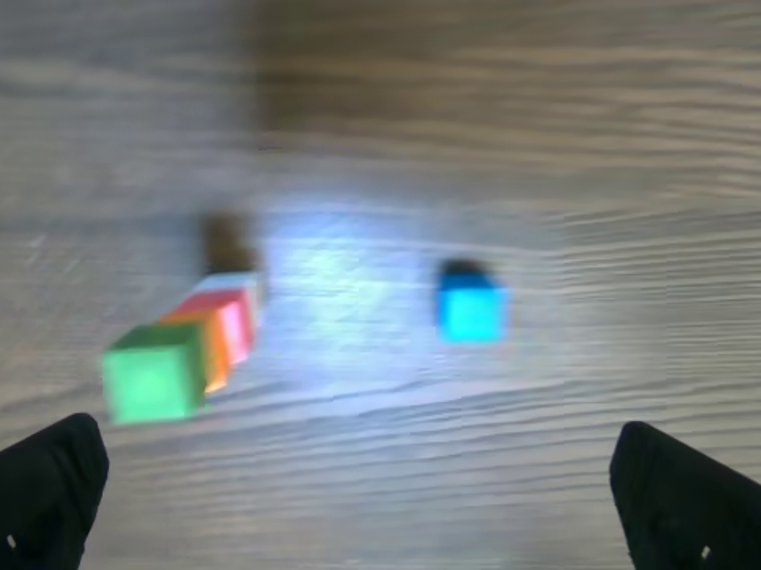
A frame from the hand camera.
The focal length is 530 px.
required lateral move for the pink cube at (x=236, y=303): Left.
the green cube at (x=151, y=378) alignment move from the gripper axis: Left by 6.7 centimetres and down by 3.1 centimetres.
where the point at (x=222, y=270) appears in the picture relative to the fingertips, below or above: Above.
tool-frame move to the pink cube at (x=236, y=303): Left by 5.4 centimetres, down by 3.9 centimetres and forward by 12.1 centimetres.
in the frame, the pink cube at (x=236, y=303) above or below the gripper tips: Above.
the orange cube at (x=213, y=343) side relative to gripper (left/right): Left.
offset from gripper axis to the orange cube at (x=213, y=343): Left by 5.5 centimetres and down by 3.7 centimetres.
